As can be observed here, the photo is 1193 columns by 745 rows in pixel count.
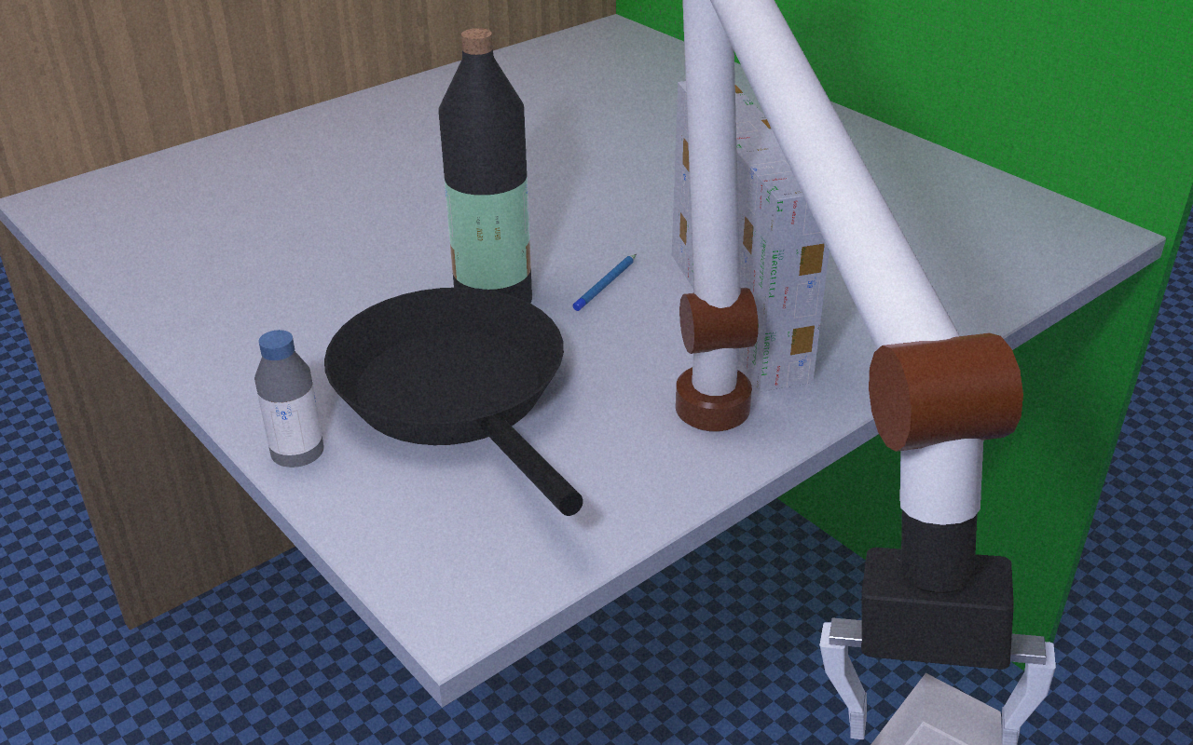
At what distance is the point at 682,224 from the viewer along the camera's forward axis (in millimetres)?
1399

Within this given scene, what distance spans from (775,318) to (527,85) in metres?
0.85

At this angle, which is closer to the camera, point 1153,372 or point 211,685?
point 211,685

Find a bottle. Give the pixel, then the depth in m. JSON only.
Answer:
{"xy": [486, 173], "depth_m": 1.246}

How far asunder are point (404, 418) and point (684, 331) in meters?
0.29

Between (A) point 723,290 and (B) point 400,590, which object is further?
(A) point 723,290

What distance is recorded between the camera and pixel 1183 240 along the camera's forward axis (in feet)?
10.18

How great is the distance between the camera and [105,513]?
1.92m

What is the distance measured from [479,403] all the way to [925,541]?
0.63m

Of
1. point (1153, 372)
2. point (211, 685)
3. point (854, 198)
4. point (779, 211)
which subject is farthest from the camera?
point (1153, 372)

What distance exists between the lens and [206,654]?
2015 mm

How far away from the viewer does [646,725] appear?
1.89 m

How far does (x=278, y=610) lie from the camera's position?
2093 mm

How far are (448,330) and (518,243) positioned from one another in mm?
121

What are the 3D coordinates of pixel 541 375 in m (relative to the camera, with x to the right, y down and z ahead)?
(-0.057, 0.003, 1.250)

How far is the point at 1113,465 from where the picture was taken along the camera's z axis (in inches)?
94.17

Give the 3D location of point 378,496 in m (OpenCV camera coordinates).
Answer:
(-0.200, 0.114, 1.115)

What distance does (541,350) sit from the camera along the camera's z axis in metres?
1.27
